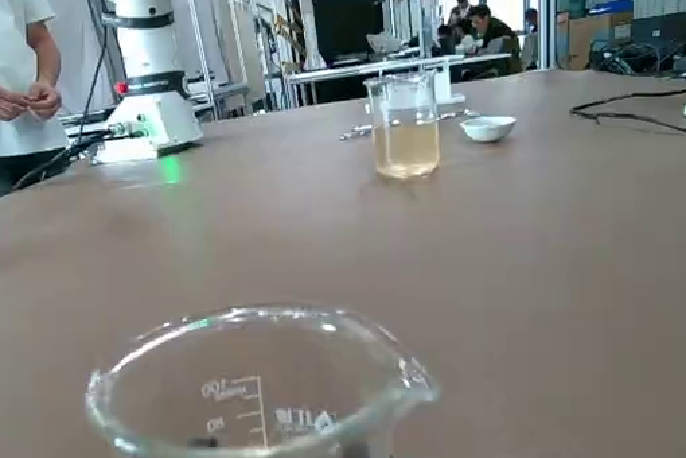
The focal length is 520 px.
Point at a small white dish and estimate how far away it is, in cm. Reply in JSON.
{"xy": [486, 128], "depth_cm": 64.2}
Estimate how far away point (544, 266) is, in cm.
29.7
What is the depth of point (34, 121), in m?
1.349
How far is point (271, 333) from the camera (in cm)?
14.2
